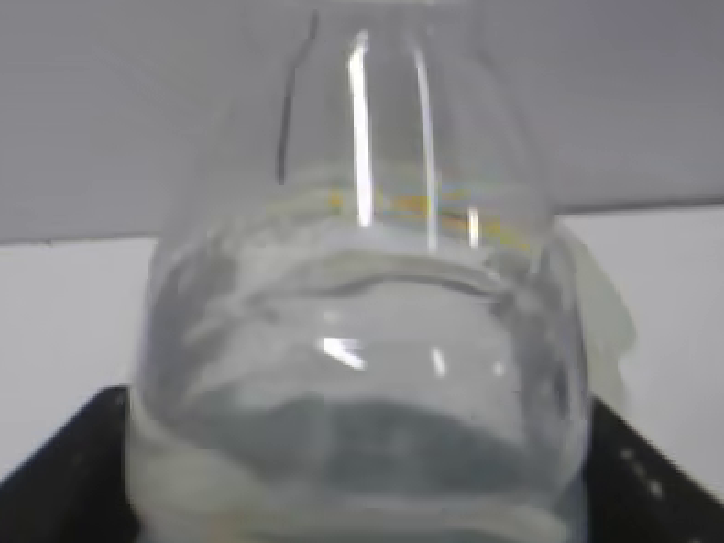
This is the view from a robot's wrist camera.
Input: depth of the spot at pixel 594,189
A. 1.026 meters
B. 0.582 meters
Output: B. 0.582 meters
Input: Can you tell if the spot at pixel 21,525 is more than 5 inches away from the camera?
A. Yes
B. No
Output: B. No
